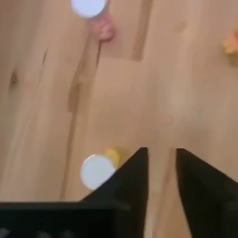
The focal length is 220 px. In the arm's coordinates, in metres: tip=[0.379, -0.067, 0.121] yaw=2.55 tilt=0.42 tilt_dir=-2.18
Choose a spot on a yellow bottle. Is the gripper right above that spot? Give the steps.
Yellow bottle: at (99, 170)
Spot straight below the gripper: (152, 145)
Offset right in the image ≈ -0.043 m
Offset up in the image ≈ -0.015 m
Image right, in the arm's axes = (cos(yaw), sin(yaw)) = (cos(2.55), sin(2.55)) = (-0.830, 0.558)
Image up, in the arm's axes = (-sin(yaw), cos(yaw)) = (-0.558, -0.830)
Move = offset right * image right + offset up * image up = -0.043 * (-0.830, 0.558) + (-0.015) * (-0.558, -0.830) = (0.044, -0.012) m
Goal = tip + move = (0.379, -0.067) + (0.044, -0.012) = (0.423, -0.079) m
Distance to move = sqrt(0.044^2 + (-0.012)^2) = 0.046 m
Lined up (within 0.02 m)? 0.046 >= 0.02, so no
